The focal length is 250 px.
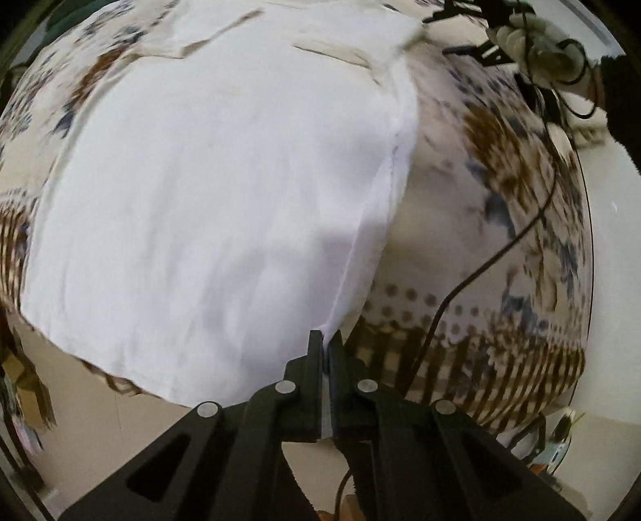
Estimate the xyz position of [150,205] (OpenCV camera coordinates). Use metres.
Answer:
(-0.142, -0.047, 0.170)

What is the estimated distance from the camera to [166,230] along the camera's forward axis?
0.173 metres

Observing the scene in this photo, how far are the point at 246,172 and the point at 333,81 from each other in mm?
122

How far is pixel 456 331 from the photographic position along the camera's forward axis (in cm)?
20.0

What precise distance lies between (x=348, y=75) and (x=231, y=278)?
21.3 cm

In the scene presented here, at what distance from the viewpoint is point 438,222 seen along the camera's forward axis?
0.673 feet

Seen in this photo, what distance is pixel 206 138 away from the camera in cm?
17.8

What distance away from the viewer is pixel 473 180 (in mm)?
217

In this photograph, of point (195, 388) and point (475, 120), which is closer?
point (195, 388)

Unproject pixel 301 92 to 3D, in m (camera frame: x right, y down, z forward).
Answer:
(-0.017, -0.152, 0.187)

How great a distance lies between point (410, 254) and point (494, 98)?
310 mm

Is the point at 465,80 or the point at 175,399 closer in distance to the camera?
the point at 175,399

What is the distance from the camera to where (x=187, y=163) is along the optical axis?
0.577ft

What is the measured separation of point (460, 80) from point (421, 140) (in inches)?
6.39

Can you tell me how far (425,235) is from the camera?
202 millimetres

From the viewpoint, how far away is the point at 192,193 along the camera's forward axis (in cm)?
17.5

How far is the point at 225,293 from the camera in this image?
173mm

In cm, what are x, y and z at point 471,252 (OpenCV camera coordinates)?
(14.5, -0.9, 20.8)

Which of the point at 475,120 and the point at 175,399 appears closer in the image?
the point at 175,399

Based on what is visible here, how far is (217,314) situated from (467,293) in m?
0.218

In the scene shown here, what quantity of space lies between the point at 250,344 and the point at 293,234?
0.286 feet
